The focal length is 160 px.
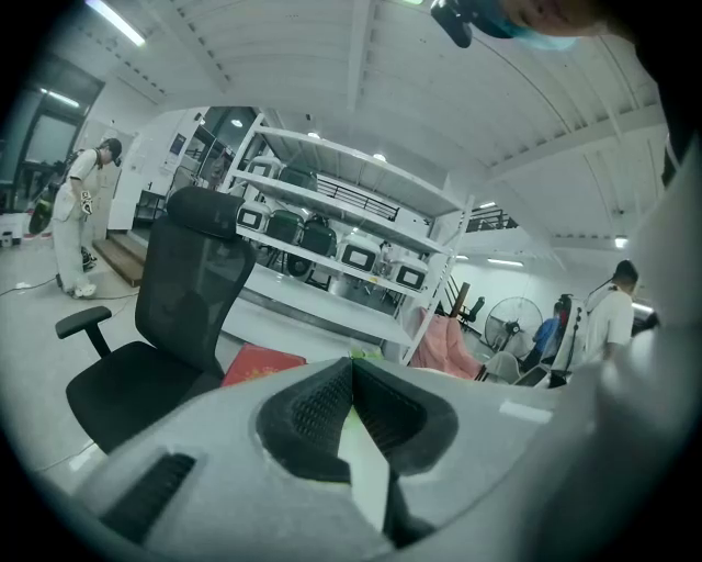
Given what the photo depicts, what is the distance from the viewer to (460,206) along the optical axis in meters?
1.220

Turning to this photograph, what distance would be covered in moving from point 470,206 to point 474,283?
4.974 meters

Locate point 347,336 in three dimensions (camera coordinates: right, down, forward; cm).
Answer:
(-6.0, 75.2, 203.4)

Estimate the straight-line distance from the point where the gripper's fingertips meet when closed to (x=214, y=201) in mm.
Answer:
694

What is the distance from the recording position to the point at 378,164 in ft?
3.642

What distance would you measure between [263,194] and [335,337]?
184.2 cm

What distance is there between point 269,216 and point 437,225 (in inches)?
69.44

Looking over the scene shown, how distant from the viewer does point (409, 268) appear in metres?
1.302

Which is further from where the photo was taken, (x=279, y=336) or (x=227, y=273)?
(x=279, y=336)

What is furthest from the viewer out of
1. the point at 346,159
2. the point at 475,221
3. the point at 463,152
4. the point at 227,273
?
the point at 475,221

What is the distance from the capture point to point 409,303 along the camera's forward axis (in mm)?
1837

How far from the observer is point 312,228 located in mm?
1376

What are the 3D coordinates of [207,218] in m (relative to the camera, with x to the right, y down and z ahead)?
(-0.508, -0.206, 0.460)

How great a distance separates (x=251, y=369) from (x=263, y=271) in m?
1.529

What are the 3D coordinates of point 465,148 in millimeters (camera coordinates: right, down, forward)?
(1456, -1648, 1558)

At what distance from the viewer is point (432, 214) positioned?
1690 millimetres

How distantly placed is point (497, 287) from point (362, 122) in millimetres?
5381

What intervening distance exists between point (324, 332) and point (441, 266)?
5.137 ft

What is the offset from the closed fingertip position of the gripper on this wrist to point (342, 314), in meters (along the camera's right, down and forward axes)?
(-0.089, 0.278, 1.341)

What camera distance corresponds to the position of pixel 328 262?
1.208 meters

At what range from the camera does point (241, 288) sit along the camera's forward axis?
511mm

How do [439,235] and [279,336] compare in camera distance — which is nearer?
[279,336]

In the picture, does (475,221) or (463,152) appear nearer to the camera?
(463,152)

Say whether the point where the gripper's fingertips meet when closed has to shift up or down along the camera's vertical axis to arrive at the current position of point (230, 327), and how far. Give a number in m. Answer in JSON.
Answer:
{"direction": "down", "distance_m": 0.416}

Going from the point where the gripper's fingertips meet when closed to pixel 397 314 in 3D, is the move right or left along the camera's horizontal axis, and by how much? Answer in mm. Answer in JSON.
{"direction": "right", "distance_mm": 540}

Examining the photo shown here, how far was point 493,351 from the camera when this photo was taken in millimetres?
3182

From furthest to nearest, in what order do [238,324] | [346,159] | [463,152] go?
[463,152]
[238,324]
[346,159]
